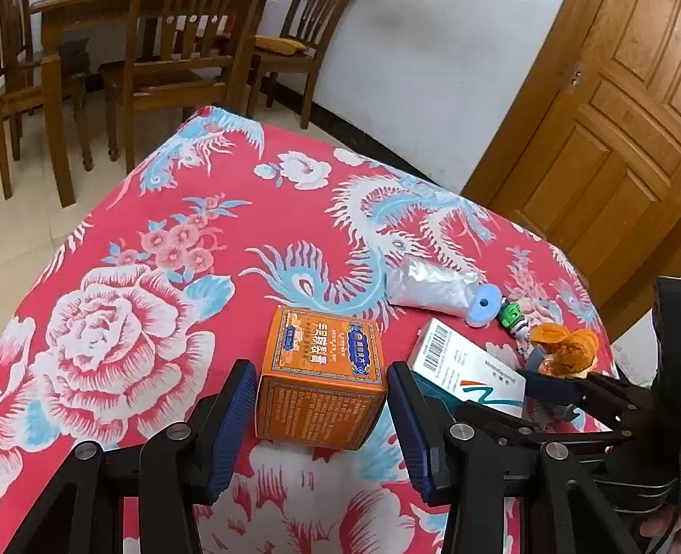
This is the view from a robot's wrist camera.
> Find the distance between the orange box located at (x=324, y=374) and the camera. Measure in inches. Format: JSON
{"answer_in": 4.5}
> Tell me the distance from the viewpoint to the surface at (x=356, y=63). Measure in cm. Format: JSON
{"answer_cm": 143.9}
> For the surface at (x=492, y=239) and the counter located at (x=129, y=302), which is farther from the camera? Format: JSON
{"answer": "surface at (x=492, y=239)"}
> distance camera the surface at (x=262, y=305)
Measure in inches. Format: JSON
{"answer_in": 8.0}
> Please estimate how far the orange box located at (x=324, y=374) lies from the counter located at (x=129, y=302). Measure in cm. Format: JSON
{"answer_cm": 13.6}
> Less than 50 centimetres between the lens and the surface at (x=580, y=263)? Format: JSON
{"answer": false}
